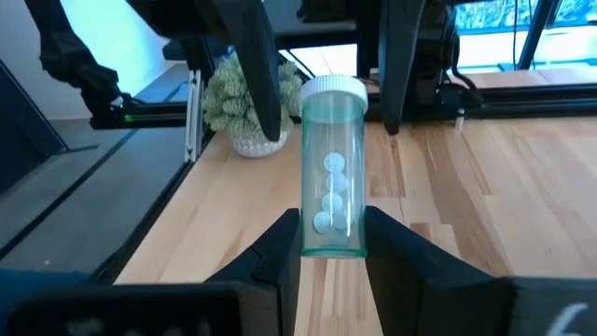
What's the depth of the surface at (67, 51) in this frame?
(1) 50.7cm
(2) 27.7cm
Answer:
(1) 50.7cm
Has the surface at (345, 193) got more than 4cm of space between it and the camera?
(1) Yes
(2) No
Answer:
(1) Yes
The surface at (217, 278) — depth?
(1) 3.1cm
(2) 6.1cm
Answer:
(2) 6.1cm
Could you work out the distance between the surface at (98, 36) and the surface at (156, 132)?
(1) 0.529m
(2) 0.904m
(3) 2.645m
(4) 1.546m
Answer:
(3) 2.645m
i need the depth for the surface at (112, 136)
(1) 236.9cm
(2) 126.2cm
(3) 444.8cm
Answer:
(1) 236.9cm
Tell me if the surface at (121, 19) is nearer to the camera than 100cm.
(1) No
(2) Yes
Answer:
(1) No
